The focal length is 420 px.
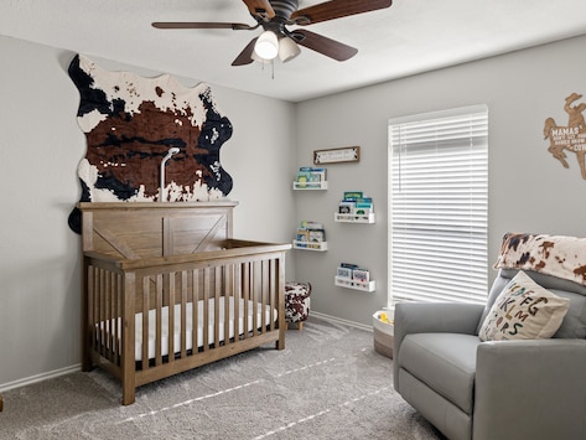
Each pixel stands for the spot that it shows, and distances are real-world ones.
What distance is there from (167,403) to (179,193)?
172 centimetres

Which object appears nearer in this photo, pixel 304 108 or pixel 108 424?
pixel 108 424

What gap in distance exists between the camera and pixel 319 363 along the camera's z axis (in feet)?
10.5

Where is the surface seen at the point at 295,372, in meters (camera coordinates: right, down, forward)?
(0.01, 1.11, 3.04)

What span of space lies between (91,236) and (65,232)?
17cm

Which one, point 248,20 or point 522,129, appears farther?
point 522,129

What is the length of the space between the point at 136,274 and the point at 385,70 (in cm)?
253

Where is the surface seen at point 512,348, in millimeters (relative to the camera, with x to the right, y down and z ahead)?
(957, 563, 1865)

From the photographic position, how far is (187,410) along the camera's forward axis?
246 cm

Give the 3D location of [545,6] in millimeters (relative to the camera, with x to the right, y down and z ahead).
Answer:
(1409, -1192, 2364)

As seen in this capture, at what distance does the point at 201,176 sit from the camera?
3.76 m

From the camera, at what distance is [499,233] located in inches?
126

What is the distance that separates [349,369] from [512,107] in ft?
7.45

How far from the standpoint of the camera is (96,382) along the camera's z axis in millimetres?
2829

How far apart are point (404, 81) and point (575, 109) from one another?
1351 mm

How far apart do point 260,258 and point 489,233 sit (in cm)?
179

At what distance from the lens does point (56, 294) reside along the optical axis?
115 inches

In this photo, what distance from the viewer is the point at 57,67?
2857 millimetres

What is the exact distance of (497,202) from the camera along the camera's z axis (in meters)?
3.20

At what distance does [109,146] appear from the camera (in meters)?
3.13

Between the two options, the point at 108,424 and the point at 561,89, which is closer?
the point at 108,424

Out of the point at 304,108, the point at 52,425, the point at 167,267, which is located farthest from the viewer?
the point at 304,108

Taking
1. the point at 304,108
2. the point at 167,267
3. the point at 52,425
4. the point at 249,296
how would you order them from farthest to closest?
the point at 304,108, the point at 249,296, the point at 167,267, the point at 52,425
